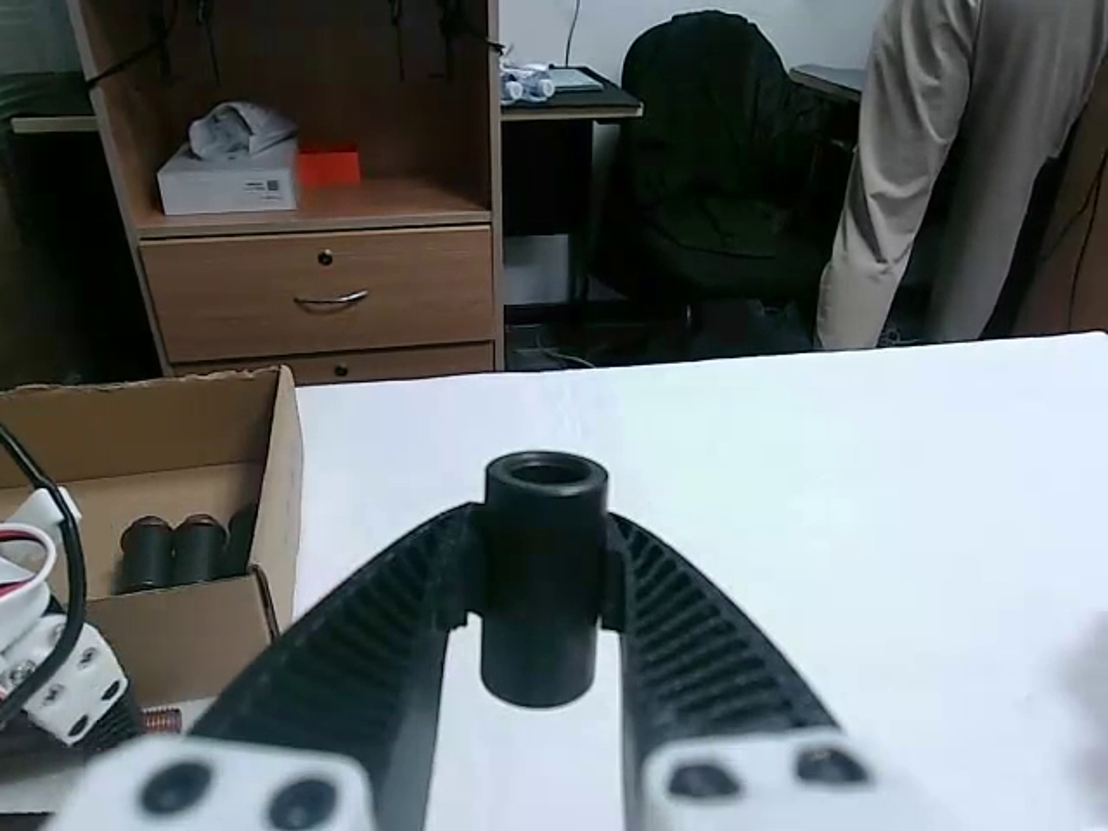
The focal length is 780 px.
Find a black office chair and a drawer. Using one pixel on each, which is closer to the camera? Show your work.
Black office chair: at (727, 156), depth ≈ 138.9 cm
Drawer: at (321, 288), depth ≈ 96.8 cm
Compare the depths: 96.8 < 138.9
Answer: drawer
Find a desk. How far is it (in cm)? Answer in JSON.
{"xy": [572, 108], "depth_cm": 119.1}
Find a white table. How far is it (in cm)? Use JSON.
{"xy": [901, 450], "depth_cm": 37.4}
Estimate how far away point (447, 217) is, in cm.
96.0
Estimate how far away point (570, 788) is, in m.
0.232
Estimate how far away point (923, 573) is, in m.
0.305
